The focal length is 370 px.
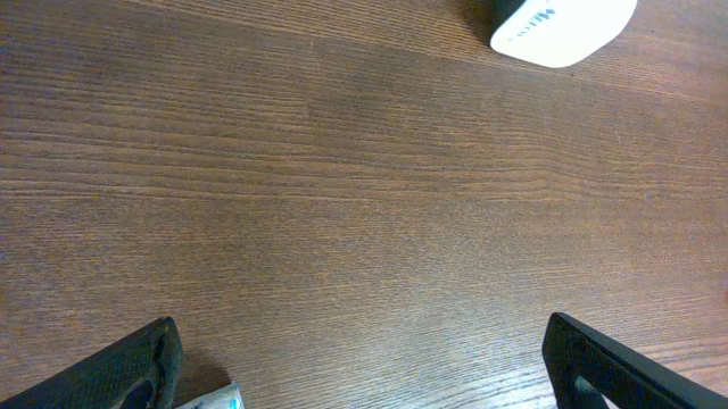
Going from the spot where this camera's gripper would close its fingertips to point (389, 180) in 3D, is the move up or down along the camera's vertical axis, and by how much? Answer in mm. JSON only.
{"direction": "up", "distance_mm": 50}

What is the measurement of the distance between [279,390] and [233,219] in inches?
3.97

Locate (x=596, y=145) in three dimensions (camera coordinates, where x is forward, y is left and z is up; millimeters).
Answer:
(327, -207, 53)

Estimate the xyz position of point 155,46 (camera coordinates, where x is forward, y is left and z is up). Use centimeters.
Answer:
(20.1, 11.5, 8.8)

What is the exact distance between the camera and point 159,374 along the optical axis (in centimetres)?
8.6

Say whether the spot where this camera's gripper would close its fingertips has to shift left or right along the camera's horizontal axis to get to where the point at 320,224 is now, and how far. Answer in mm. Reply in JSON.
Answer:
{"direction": "left", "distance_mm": 26}

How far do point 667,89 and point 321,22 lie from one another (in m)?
0.364

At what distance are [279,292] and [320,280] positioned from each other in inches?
0.99

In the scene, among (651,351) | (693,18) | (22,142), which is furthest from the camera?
(693,18)

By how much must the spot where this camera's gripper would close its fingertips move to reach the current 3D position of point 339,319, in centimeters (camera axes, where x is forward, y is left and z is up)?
(13.1, 1.4, -3.7)

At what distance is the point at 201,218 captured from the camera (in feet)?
0.666

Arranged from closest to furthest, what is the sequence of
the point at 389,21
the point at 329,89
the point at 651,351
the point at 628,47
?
1. the point at 329,89
2. the point at 389,21
3. the point at 651,351
4. the point at 628,47

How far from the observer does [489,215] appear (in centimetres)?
27.6

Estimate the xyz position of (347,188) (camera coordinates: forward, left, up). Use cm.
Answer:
(23.6, 1.1, 1.1)

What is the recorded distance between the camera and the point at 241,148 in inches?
8.43

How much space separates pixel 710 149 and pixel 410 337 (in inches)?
15.80

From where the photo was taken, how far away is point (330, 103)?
237mm

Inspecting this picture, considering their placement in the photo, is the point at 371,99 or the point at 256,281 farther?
the point at 371,99

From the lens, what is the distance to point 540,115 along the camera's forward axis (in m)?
0.305

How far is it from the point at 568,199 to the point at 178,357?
12.17 inches

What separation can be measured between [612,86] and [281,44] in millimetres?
305

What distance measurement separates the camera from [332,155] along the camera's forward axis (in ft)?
0.768

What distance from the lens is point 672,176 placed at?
36.5cm

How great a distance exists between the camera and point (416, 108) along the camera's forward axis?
26.0cm

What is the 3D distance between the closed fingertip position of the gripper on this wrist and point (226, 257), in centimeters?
13.5

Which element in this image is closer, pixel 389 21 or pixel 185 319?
pixel 185 319
